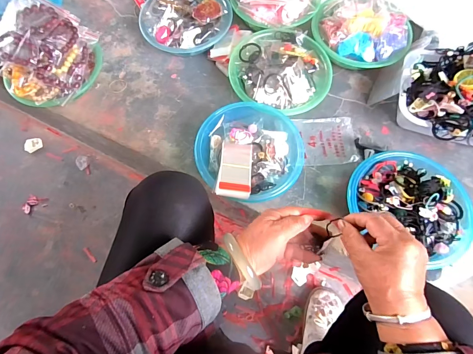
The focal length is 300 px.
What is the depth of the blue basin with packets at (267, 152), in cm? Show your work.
Endpoints: (193, 152), (305, 152)
True size ≈ 24.6 cm
Size in pixels = 305 - 193 = 112 px
Distance from the camera = focal length × true size / size in pixels = 300 × 24.6 / 112 = 65.9 cm
